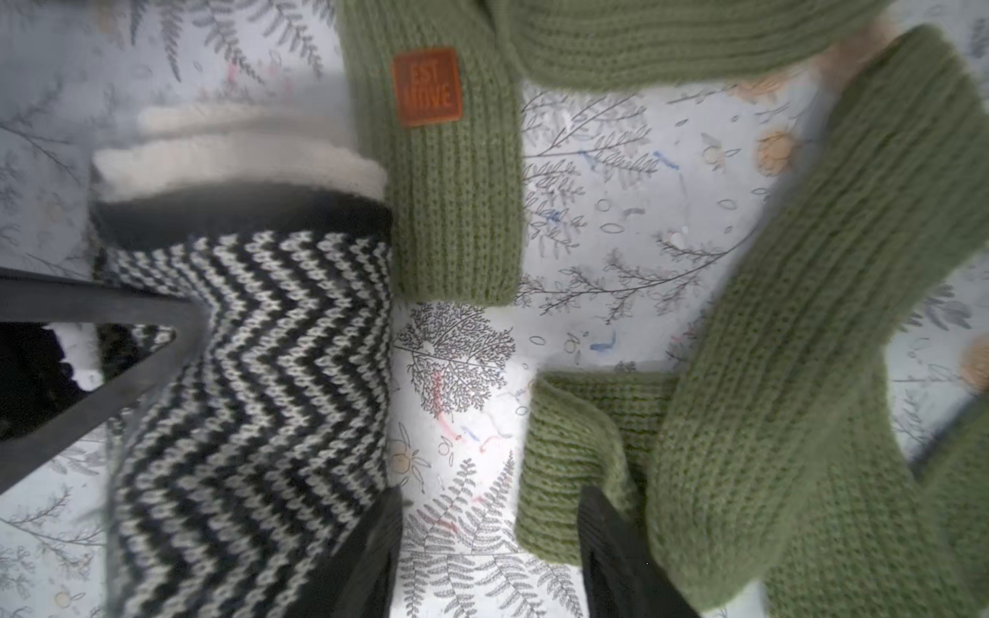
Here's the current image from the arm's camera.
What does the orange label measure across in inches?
1.2 inches
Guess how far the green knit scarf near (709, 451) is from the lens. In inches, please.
5.9 inches
